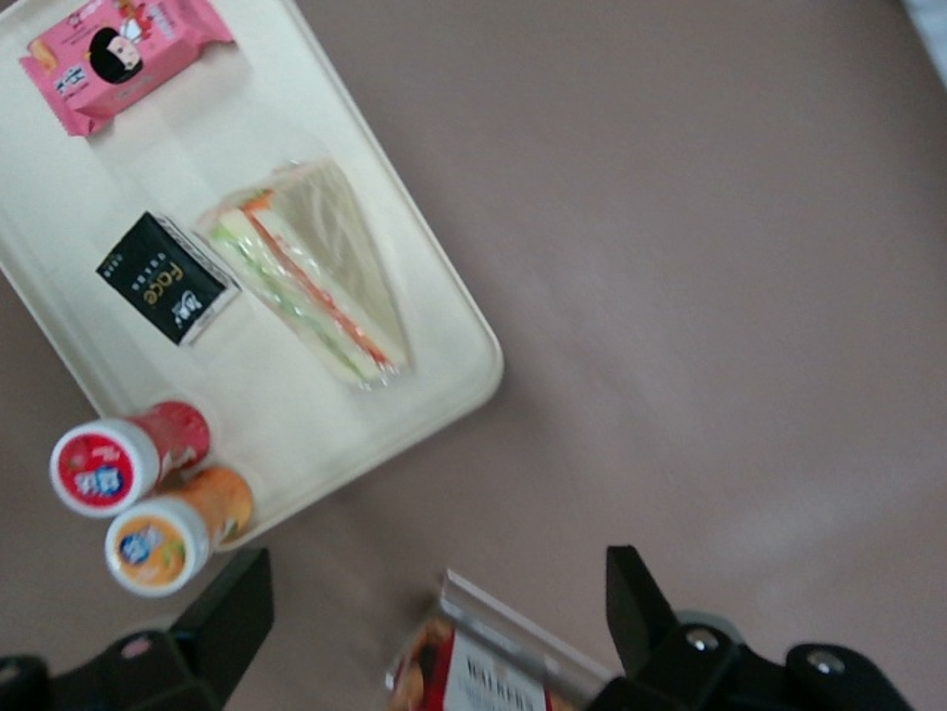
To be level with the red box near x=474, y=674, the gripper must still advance 17.9 centimetres.
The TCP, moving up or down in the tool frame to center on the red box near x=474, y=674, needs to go 17.0 centimetres down.
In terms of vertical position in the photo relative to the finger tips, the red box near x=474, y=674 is further down.
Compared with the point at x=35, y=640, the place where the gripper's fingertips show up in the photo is higher.
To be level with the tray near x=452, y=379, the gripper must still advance 24.1 centimetres.
